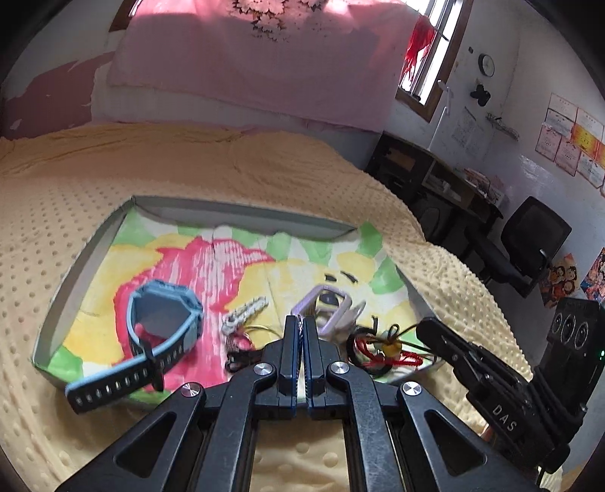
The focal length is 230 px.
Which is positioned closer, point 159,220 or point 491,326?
point 159,220

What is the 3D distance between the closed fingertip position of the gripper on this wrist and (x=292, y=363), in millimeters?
47

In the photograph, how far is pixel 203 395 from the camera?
0.065m

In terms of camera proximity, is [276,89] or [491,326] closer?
[491,326]

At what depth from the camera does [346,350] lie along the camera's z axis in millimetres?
179

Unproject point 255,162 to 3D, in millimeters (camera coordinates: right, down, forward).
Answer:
(-135, -315, 670)

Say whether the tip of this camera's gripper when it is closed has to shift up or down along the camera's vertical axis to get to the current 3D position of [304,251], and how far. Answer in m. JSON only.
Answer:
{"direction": "up", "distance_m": 0.051}

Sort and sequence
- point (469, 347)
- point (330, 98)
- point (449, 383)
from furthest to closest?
point (330, 98)
point (449, 383)
point (469, 347)

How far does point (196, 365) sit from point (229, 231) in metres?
0.185

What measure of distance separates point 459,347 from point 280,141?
2.694 ft

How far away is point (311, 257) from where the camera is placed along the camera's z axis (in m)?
0.301

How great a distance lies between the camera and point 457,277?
333mm

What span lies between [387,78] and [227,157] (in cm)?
88.8

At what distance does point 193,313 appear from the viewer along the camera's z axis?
134 mm

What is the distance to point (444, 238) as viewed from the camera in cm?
171.9

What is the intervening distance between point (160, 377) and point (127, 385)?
19 millimetres

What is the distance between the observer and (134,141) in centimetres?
59.3

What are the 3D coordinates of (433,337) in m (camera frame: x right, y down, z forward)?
(0.095, 0.052, 0.140)

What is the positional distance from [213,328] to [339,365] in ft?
0.410

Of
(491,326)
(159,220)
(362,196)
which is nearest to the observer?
(159,220)

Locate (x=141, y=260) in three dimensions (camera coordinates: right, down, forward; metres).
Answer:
(-0.161, -0.003, 0.199)

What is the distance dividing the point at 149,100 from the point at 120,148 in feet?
1.067

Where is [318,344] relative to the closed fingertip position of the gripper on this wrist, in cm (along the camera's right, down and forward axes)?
(0.9, 0.1, -3.2)

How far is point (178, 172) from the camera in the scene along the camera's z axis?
49.9 cm

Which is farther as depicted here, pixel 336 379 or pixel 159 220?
pixel 159 220

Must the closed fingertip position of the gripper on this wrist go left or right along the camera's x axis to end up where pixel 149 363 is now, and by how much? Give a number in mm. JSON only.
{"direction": "left", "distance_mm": 70}

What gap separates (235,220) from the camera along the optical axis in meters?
0.303
